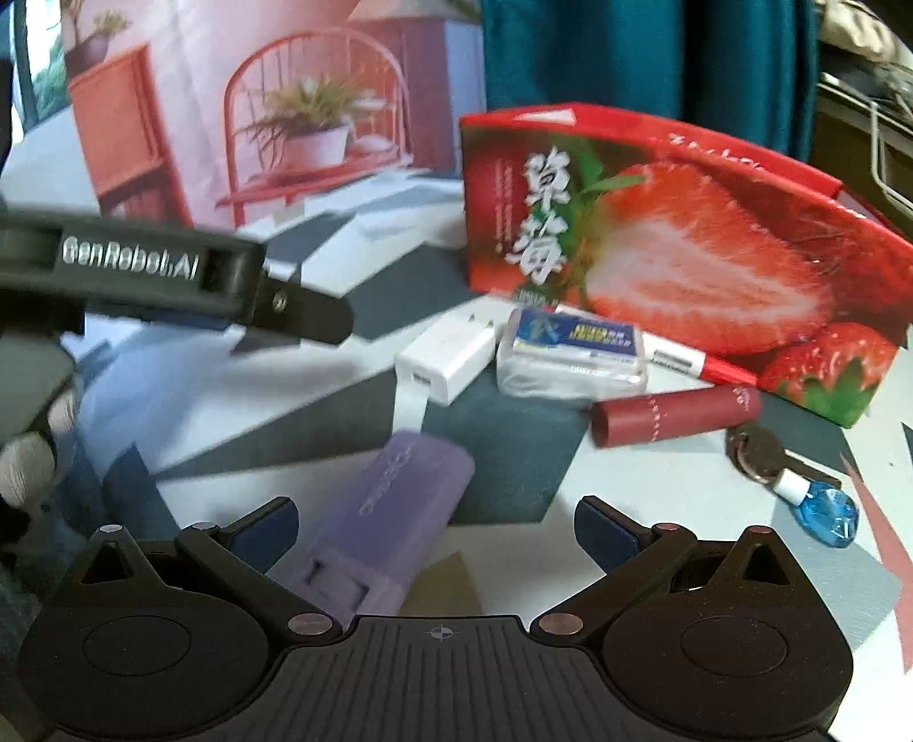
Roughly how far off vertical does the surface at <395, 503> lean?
89°
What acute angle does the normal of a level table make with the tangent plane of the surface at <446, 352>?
87°
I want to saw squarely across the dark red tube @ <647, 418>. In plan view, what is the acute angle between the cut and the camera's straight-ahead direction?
6°
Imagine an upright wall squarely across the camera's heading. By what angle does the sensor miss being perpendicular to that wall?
50°
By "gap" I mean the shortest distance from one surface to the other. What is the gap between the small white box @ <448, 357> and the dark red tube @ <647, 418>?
6 cm
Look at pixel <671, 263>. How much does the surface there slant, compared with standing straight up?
0°
